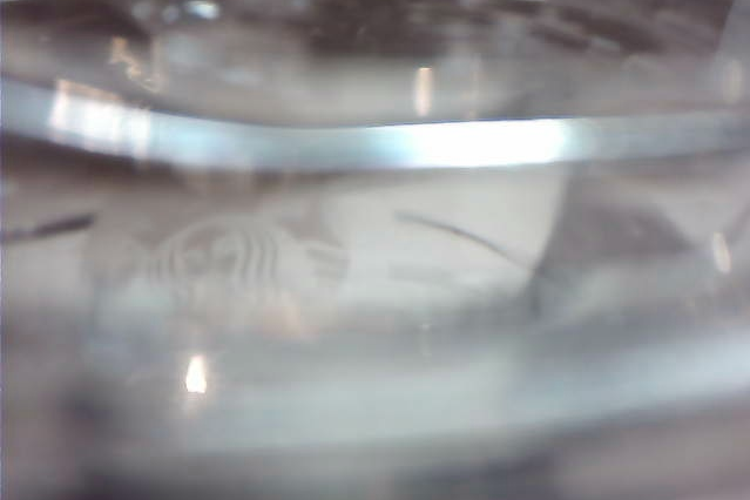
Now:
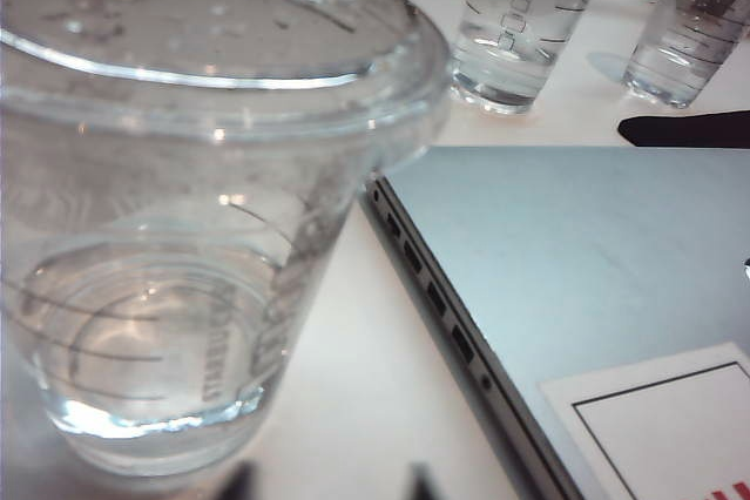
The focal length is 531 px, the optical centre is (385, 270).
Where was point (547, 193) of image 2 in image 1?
out of view
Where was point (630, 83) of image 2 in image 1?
out of view
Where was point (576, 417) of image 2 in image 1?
out of view
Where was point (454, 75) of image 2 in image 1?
out of view
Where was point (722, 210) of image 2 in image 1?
out of view
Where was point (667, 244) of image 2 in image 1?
out of view
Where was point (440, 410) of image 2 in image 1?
out of view
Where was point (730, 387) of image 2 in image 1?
out of view
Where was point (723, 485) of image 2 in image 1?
out of view
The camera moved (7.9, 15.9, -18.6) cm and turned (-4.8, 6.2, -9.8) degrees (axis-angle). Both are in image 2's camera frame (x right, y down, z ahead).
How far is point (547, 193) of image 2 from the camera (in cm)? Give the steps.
Same point in image 1: out of view, so can't triangulate
Estimated depth ≈ 24.7 cm
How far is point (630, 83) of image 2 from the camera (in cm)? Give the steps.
Same point in image 1: out of view, so can't triangulate
Estimated depth ≈ 47.2 cm
